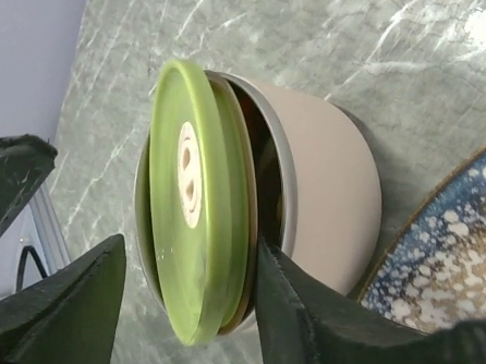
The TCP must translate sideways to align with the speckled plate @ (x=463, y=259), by 96 mm right.
